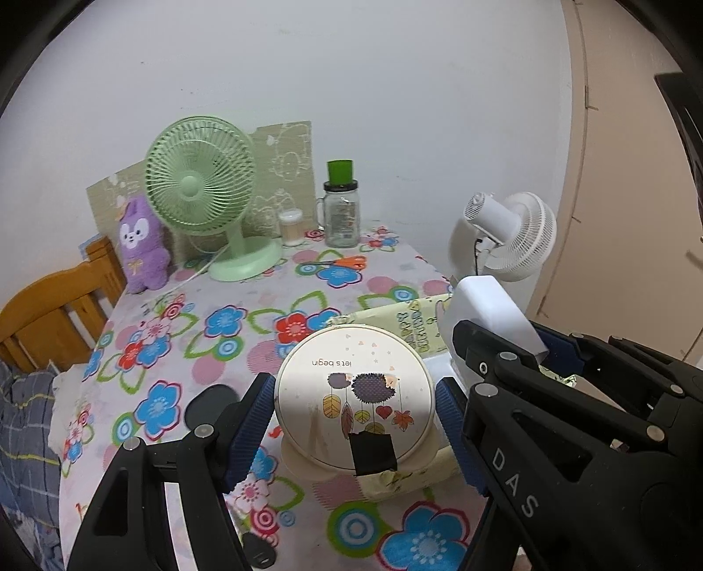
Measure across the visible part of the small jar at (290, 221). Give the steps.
True size ≈ 8.7 cm
Edge pixels: (290, 208), (292, 246)
Size in pixels = √((292 − 290)² + (246 − 208)²) = 38 px
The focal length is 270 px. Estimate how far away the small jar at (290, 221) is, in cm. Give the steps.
Distance from the camera = focal length × true size ÷ size in pixels = 270 × 8.7 ÷ 38 = 61.8 cm
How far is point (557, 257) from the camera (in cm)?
96.5
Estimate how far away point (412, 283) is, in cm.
46.7
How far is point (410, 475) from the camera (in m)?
0.14
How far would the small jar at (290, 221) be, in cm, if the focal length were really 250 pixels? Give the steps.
Distance from the camera = focal length × true size ÷ size in pixels = 250 × 8.7 ÷ 38 = 57.2 cm
